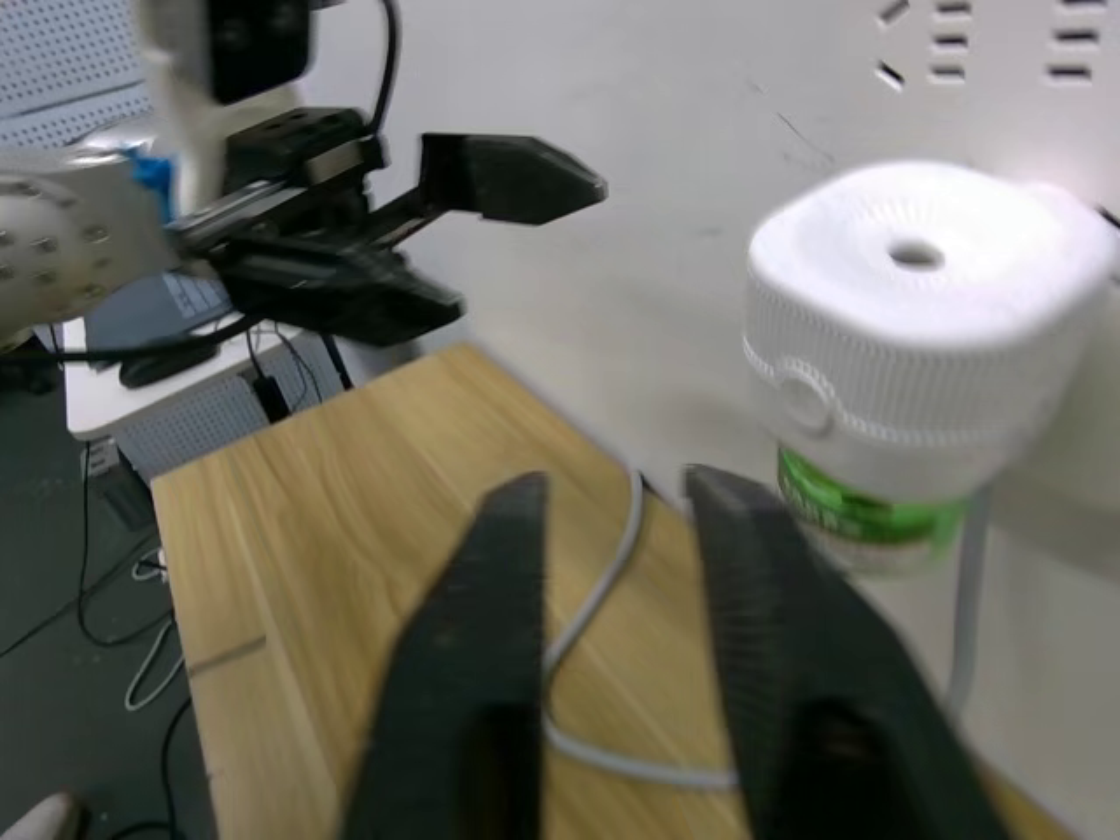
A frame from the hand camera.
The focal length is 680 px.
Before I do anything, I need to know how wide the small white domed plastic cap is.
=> 6.6 centimetres
